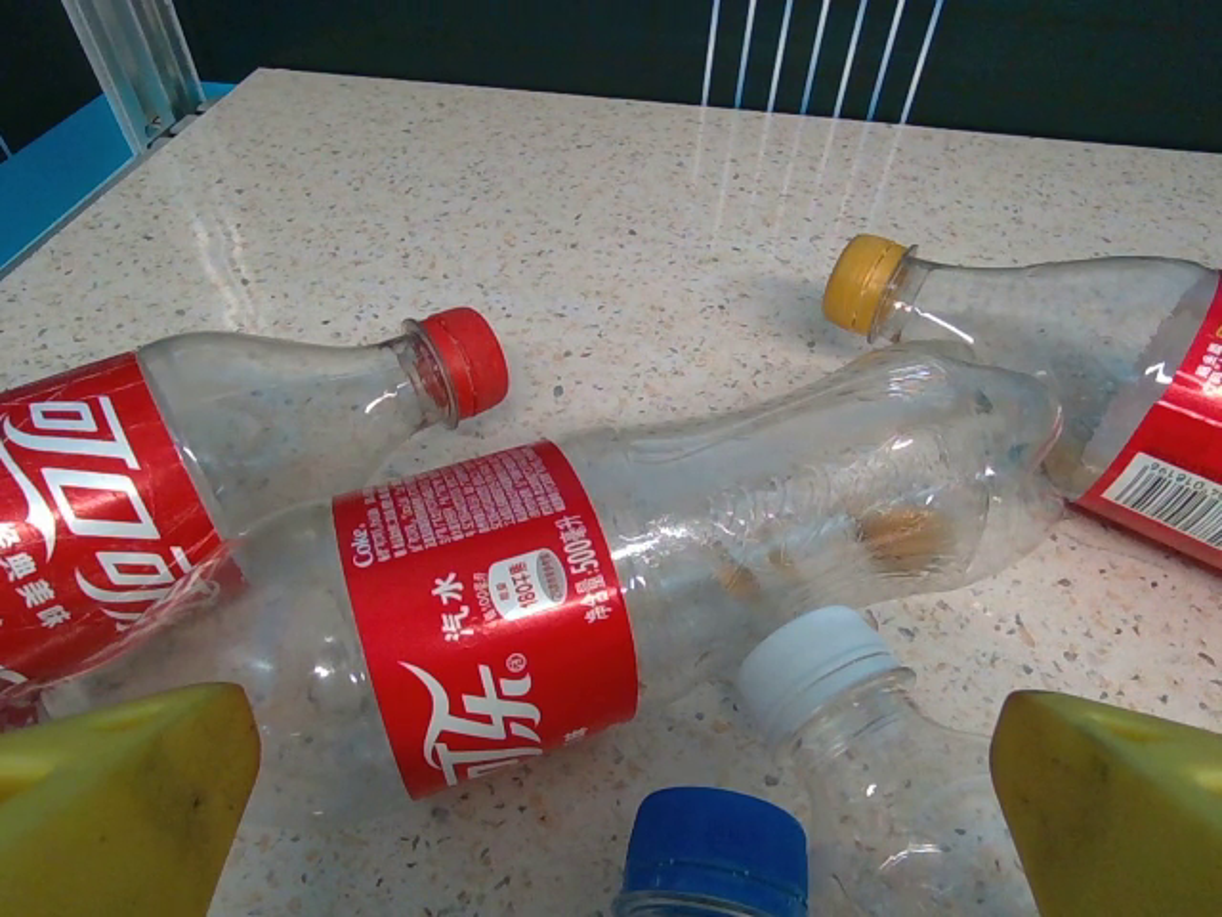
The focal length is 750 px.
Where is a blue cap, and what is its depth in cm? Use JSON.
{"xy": [718, 845], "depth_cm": 11.5}
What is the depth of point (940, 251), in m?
0.32
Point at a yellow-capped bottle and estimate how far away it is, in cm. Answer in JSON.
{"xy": [1135, 383], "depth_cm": 18.0}
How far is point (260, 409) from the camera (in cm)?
17.3
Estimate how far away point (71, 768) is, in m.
0.07
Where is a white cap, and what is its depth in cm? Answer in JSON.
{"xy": [825, 650], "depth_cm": 14.1}
